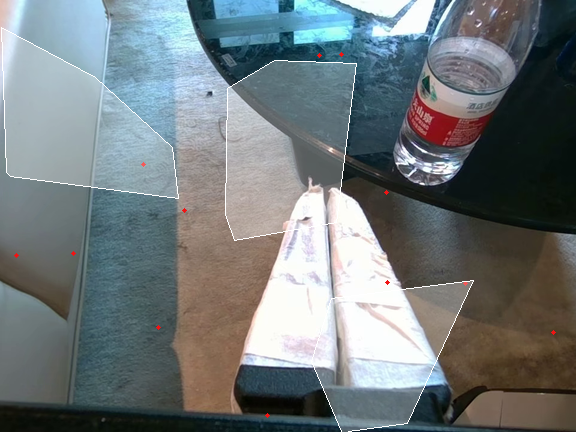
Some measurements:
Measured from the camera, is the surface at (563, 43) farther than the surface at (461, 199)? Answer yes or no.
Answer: yes
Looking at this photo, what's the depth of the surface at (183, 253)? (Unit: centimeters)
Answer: about 82.7 cm
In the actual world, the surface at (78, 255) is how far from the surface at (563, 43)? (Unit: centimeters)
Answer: about 75.2 cm
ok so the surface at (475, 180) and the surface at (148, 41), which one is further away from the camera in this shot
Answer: the surface at (148, 41)
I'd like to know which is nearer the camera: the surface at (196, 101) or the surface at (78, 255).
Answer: the surface at (78, 255)
